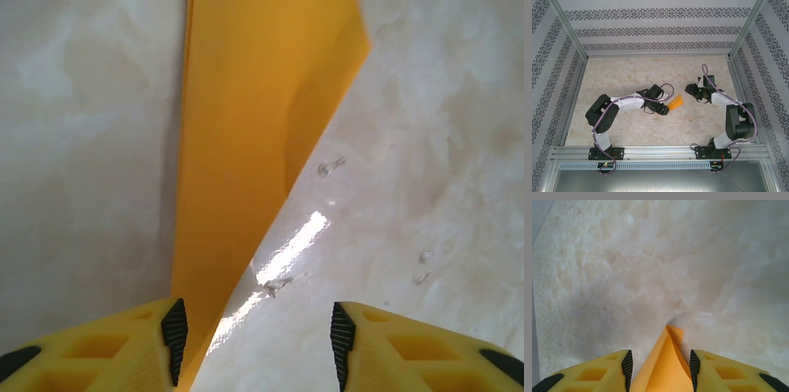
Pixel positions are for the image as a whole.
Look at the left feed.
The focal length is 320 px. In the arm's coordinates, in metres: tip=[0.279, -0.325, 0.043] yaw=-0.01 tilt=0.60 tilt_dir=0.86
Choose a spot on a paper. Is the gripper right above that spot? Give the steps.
Paper: pixel (246, 147)
Spot straight below the gripper: (228, 290)
Gap right in the picture ~ 0.005 m
Gap up in the picture ~ 0.053 m
Picture right, in the arm's axes = (cos(yaw), sin(yaw)) = (cos(-0.01), sin(-0.01)) = (1.000, -0.010)
Picture up, in the arm's axes = (-sin(yaw), cos(yaw)) = (0.010, 1.000)
Move = gap right * picture right + gap up * picture up = 0.005 * (1.000, -0.010) + 0.053 * (0.010, 1.000) = (0.006, 0.053) m
Goal = tip + move = (0.279, -0.325) + (0.006, 0.053) = (0.285, -0.272) m
Distance to move = sqrt(0.006**2 + 0.053**2) = 0.053 m
Lined up (within 0.02 m)? 0.053 >= 0.02, so no
